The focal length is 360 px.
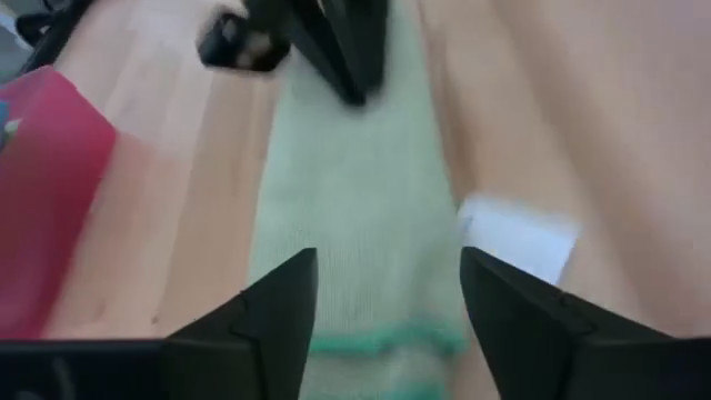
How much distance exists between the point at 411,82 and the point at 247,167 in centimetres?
12.4

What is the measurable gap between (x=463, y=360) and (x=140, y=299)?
0.20m

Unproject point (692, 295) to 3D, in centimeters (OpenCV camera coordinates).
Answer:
(12.2, 3.4, 13.0)

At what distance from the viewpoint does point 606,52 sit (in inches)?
7.60

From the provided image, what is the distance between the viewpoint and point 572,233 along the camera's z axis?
155mm

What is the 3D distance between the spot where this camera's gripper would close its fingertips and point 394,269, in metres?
0.05

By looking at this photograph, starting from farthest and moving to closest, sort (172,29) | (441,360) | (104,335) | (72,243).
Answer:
(172,29) > (72,243) > (104,335) > (441,360)

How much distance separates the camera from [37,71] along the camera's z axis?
30.1cm

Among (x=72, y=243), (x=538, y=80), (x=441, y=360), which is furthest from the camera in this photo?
(x=72, y=243)

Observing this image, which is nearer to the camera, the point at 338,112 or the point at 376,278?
the point at 376,278

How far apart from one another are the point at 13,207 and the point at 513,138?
32.4 centimetres

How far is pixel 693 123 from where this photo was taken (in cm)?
15.9

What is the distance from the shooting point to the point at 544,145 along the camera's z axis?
7.06 inches

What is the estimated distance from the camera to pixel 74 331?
0.23 metres

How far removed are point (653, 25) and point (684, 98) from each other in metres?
0.05

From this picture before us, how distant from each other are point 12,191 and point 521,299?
1.060 ft

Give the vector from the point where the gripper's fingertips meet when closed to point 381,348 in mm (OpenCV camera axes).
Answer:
(0, 41, 40)

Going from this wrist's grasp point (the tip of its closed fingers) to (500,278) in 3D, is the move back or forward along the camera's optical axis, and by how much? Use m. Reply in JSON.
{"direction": "back", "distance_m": 0.027}

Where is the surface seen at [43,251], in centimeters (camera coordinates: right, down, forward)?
(-22.5, 3.4, 25.4)

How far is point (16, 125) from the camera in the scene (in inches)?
10.35

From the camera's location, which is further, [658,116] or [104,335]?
[104,335]

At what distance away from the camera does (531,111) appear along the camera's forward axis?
192 millimetres

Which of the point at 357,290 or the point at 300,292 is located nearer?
the point at 300,292

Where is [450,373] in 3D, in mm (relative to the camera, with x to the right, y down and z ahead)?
(38, 69, 146)

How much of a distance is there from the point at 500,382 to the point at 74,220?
1.067 ft

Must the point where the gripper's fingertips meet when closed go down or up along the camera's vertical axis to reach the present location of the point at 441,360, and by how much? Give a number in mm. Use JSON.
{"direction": "down", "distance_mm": 46}

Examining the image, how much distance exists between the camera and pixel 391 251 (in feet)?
0.54
